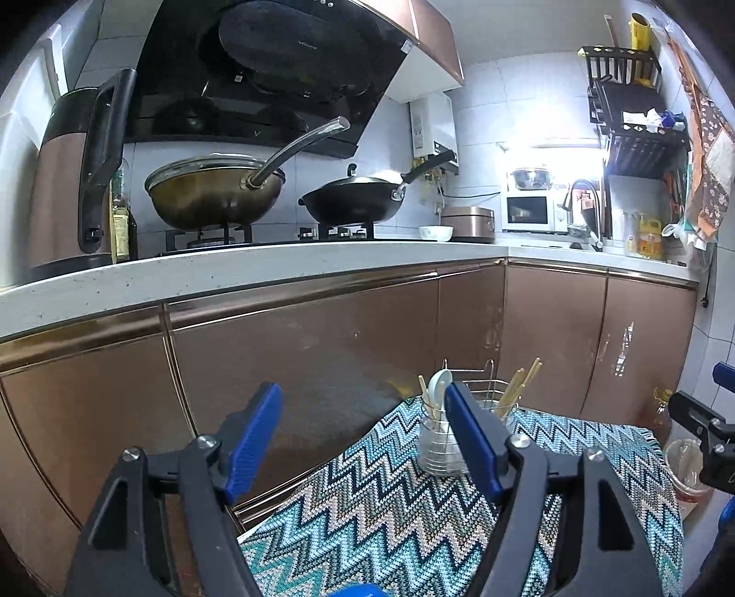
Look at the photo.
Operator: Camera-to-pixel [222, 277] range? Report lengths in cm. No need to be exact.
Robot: I'd say 29 centimeters.
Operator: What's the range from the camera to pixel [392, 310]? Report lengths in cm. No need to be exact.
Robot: Estimated at 53 centimeters.
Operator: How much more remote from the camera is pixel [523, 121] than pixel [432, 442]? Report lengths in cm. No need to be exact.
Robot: Just about 89 centimeters.
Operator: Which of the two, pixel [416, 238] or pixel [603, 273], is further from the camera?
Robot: That would be pixel [416, 238].
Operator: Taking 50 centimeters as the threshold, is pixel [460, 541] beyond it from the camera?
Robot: No.
